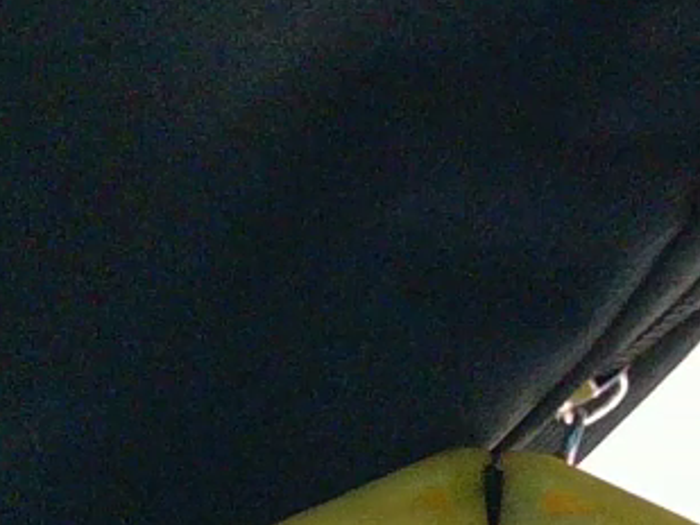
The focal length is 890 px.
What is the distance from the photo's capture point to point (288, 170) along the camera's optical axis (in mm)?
163

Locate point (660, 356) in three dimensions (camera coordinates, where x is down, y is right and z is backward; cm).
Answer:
(2.1, 6.7, -18.7)

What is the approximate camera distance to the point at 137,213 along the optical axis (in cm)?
16.0

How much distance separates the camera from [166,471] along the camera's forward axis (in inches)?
6.47

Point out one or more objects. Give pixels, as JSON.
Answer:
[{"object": "small metal ring", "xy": [592, 403]}]

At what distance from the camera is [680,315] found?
18.1 cm

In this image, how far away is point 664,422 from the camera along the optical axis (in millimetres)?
193

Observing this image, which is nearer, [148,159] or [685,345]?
[148,159]

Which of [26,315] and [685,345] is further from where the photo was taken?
[685,345]

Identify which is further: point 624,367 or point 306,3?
point 624,367

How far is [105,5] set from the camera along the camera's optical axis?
0.491 feet

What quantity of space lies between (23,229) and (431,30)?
0.258 ft

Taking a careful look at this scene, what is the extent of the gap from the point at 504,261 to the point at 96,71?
0.260 ft

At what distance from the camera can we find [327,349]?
0.165 metres

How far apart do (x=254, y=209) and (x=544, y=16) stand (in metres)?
0.066

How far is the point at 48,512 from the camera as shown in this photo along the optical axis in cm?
16.5

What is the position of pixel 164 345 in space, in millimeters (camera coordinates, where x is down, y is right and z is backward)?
(14, -32, -165)

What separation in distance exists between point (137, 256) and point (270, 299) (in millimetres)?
24
